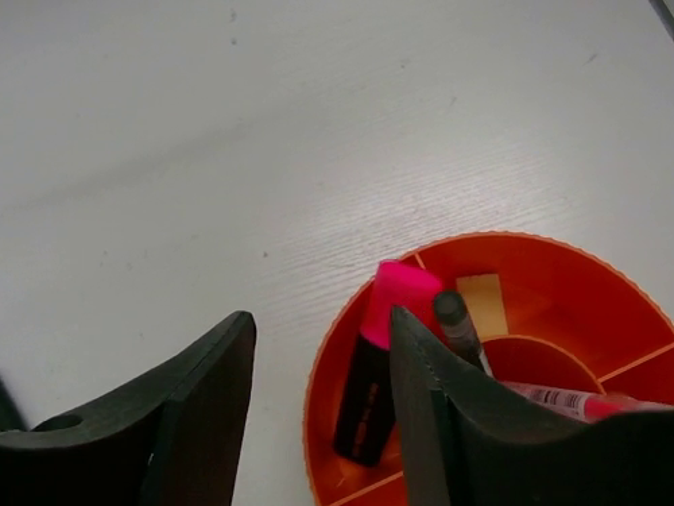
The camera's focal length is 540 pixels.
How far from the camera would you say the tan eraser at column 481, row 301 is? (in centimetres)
About 25.7 centimetres from the camera.
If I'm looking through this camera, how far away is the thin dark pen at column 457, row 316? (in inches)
I'd estimate 5.8 inches.
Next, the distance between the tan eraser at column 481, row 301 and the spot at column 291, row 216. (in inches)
Close to 5.0 inches.
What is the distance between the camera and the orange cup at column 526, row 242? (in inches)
I'd estimate 8.4 inches.
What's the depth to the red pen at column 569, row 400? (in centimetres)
Roughly 17.3 centimetres from the viewpoint.
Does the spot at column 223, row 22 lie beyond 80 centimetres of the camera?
No
